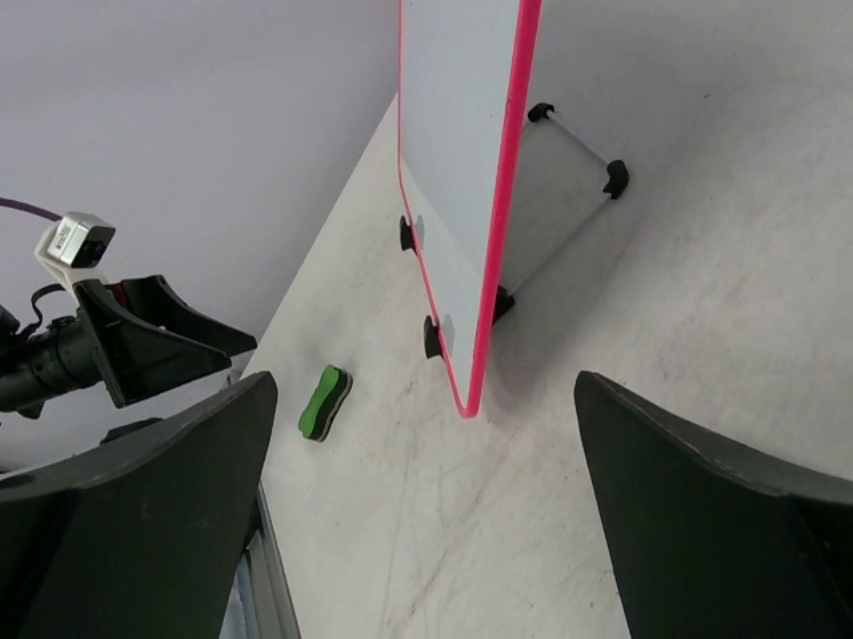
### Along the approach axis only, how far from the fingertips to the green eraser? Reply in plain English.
Only counting the approach direction, the green eraser is forward of the fingertip plane by 191 millimeters.

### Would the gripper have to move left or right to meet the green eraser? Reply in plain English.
The green eraser is positioned to the gripper's left.

